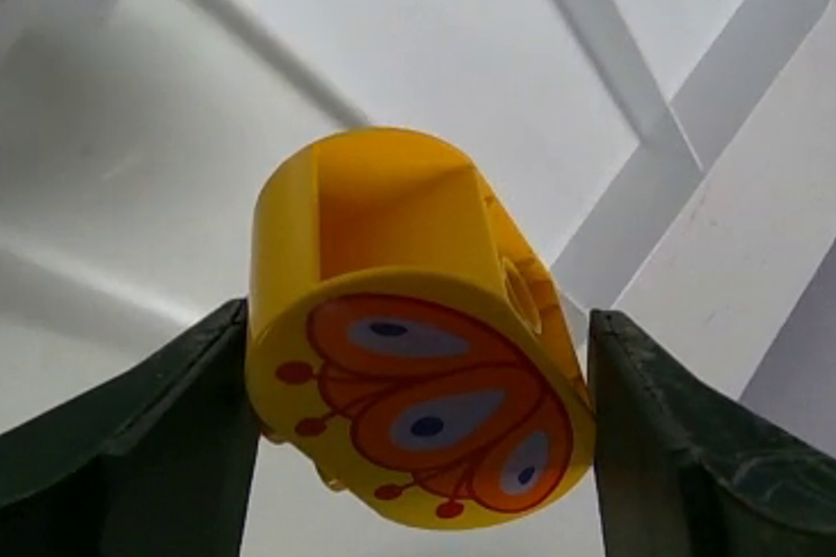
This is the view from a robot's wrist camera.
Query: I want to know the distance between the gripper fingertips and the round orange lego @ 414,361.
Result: 2.7 centimeters.
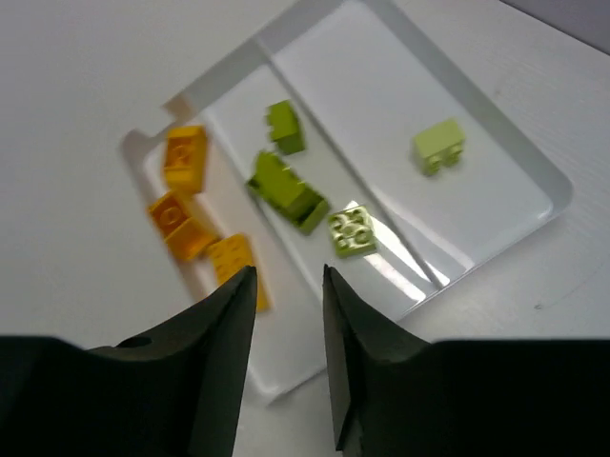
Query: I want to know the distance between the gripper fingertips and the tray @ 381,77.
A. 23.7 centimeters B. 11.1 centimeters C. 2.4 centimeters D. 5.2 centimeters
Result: A.
